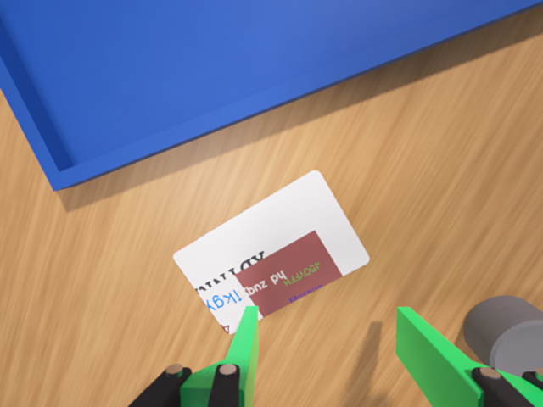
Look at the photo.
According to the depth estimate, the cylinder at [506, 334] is 128 millimetres from the camera.
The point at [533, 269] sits 144 millimetres from the camera.
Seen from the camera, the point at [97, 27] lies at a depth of 128 millimetres.
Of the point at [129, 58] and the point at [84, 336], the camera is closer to the point at [129, 58].
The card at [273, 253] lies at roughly 148 millimetres from the camera.
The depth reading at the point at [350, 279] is 150 millimetres.
